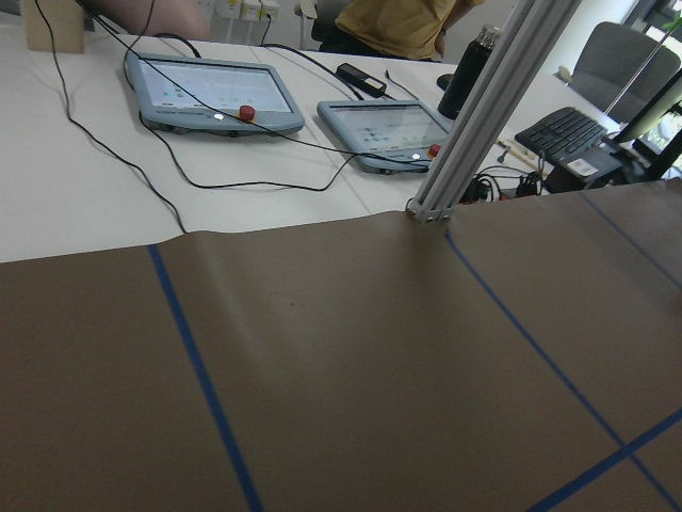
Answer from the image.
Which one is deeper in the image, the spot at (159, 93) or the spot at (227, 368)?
the spot at (159, 93)
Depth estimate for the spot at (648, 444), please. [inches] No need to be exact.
22 inches
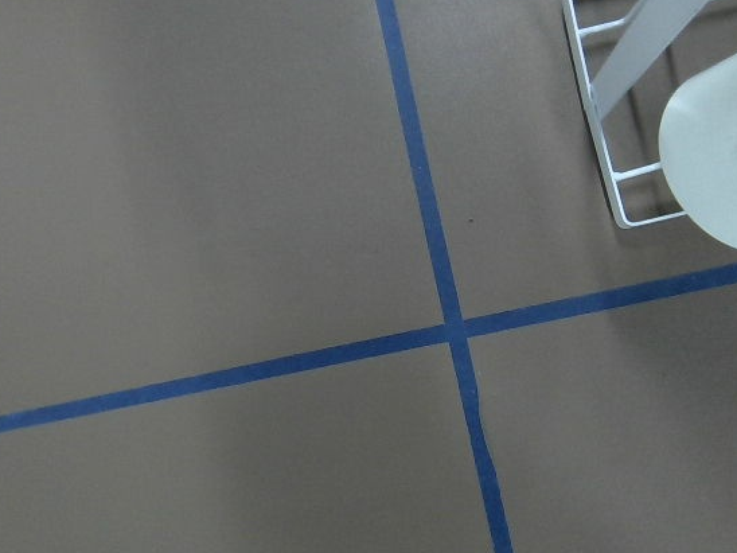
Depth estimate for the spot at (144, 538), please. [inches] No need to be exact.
14 inches
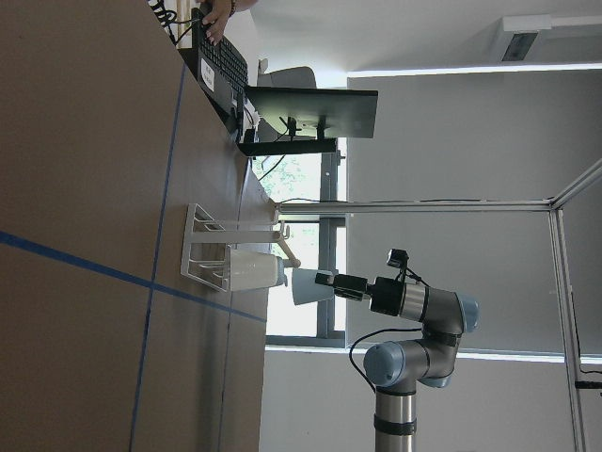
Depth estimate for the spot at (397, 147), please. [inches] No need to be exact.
111 inches
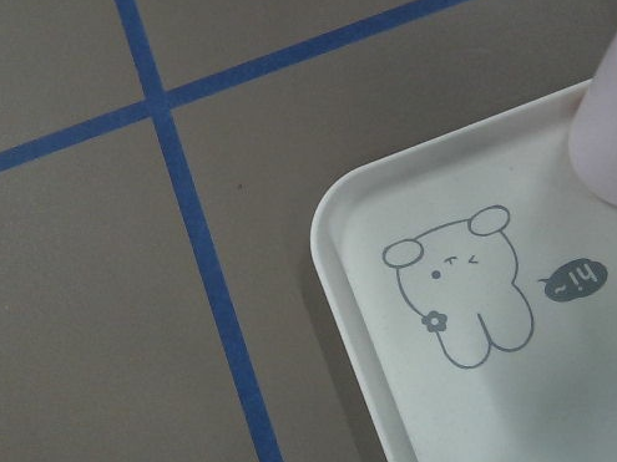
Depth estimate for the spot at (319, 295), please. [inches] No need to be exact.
10 inches
